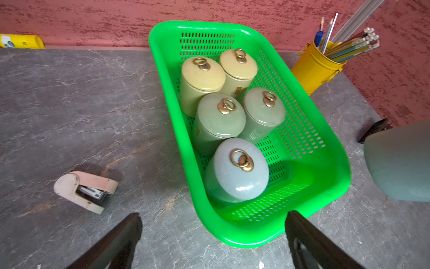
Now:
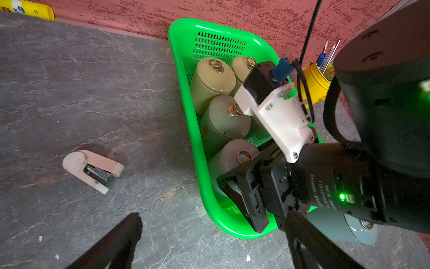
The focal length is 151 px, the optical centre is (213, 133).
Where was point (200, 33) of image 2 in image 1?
[184, 34]
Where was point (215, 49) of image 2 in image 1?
[202, 48]
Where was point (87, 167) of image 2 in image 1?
[79, 189]
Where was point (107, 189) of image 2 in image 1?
[102, 209]
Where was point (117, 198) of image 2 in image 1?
[114, 215]
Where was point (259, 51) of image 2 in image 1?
[249, 42]
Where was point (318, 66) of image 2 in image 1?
[317, 46]
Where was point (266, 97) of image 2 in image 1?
moved
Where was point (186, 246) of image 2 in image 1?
[191, 259]
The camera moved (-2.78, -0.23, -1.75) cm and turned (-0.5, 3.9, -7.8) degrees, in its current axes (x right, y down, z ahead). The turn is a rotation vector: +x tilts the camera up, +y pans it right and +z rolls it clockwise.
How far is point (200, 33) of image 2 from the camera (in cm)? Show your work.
Same point in image 1: (184, 34)
Lens distortion: small, but non-square pixels can throw off triangulation
Depth ≈ 33.3 cm
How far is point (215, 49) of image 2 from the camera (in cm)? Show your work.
Same point in image 1: (202, 48)
Lens distortion: small, but non-square pixels can throw off triangulation
Depth ≈ 37.2 cm
